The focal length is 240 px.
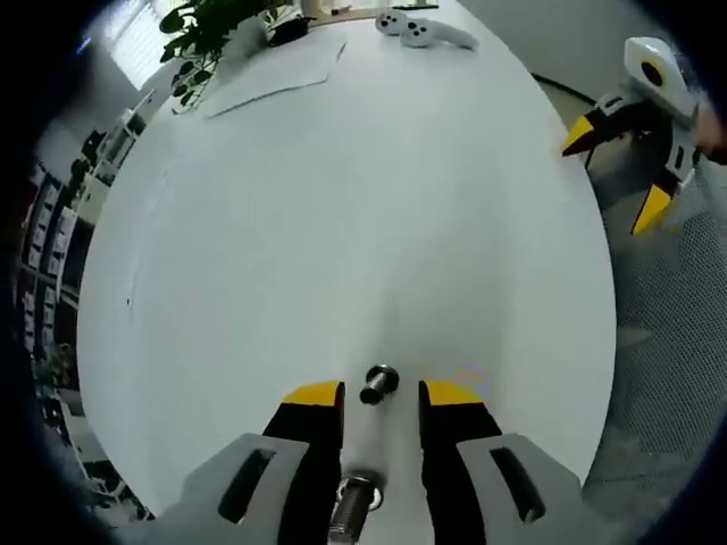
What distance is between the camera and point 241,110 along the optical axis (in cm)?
26.8

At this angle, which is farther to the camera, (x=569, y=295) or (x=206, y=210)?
(x=206, y=210)

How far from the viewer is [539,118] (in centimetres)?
19.5

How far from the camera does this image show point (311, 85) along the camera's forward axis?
0.254 meters

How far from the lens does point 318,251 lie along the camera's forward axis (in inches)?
7.20

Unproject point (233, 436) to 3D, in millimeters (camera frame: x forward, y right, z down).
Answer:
(152, -130, 144)

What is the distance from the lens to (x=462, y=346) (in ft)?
0.499

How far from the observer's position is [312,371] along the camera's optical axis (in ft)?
0.527

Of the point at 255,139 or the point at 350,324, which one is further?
the point at 255,139

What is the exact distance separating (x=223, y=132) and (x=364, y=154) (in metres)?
0.251

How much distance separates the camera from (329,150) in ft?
0.687

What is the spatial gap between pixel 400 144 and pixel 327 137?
7.7cm

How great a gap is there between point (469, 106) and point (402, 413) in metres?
0.307

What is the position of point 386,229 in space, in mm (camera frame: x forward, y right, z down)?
(180, 7, -36)

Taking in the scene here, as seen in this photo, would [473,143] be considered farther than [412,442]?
Yes

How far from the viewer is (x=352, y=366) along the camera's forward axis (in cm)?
15.8

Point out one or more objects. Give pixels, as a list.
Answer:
- rigid steel threaded stud [379, 384]

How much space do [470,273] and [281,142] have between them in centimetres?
23.8
